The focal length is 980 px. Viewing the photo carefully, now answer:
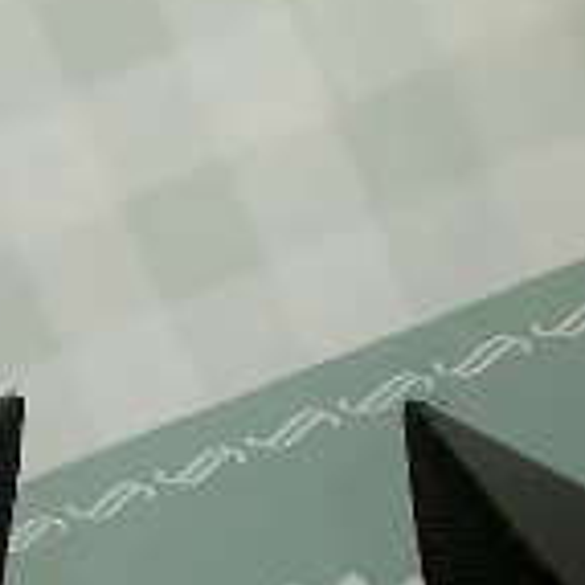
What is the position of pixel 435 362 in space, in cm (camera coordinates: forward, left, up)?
(33.9, -4.9, -2.4)

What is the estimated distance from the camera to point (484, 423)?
1.123 feet

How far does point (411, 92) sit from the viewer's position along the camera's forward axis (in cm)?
32.5

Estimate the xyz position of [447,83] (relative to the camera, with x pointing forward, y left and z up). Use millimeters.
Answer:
(325, -51, 68)

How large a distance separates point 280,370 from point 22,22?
14.6cm

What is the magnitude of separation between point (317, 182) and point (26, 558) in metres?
0.170

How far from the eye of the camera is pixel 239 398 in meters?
0.342

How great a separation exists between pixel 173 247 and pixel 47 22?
3.40 inches

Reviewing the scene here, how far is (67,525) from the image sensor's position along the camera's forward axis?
0.349m

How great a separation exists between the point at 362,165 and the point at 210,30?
6.7cm

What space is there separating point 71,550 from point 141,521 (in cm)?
2.8

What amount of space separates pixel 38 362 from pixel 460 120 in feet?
0.543

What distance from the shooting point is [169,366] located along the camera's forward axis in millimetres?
340

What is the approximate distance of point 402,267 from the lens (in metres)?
0.335

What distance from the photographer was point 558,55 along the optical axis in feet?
1.060

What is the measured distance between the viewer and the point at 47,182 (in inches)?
13.02

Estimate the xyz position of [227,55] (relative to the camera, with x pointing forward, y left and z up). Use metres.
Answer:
(0.324, 0.022, 0.079)

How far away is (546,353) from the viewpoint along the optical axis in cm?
33.9
